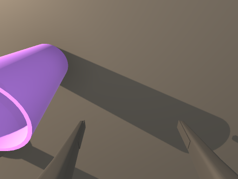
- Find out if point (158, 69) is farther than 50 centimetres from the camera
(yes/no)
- no
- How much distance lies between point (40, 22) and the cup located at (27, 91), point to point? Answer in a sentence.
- The 3D distance between point (40, 22) and the cup located at (27, 91) comes to 9.9 centimetres.
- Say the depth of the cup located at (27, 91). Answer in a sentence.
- The estimated depth of the cup located at (27, 91) from the camera is 10.6 centimetres.
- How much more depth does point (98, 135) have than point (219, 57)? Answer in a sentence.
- The range offset of point (98, 135) beyond point (219, 57) is 7.4 centimetres.
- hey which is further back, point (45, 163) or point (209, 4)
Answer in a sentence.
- Between point (45, 163) and point (209, 4), the object deeper in the scene is point (45, 163).
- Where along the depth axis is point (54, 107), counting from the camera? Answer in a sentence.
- Point (54, 107) lies at roughly 22.7 centimetres from the camera.
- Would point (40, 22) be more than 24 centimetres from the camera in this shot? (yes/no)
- no
